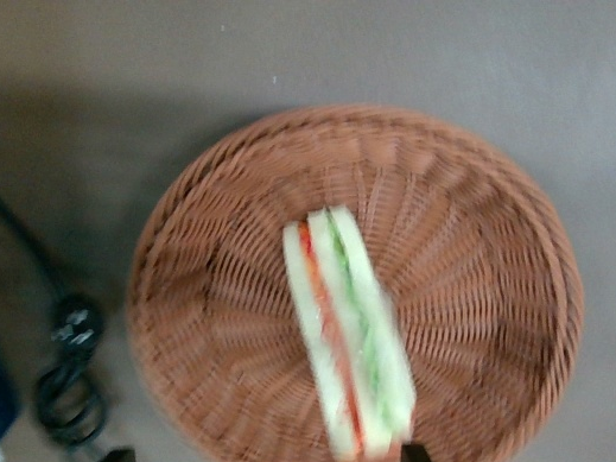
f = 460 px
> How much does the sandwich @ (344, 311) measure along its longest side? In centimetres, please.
around 14.3 cm
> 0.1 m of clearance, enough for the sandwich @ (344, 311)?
Yes
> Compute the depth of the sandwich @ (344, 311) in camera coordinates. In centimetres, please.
The depth is 24.9 cm.
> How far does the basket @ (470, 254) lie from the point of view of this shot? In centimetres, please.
The camera is 30.6 cm from the basket @ (470, 254).
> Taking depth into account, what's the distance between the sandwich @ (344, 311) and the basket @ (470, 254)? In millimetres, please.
Roughly 109 mm in a straight line.
